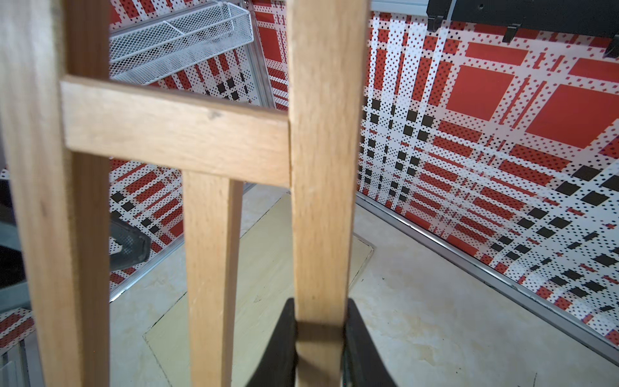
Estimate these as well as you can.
How long is the wooden strip @ (188, 132), as best you can tell?
[a] 9.8 centimeters
[b] 4.4 centimeters
[c] 6.6 centimeters
c
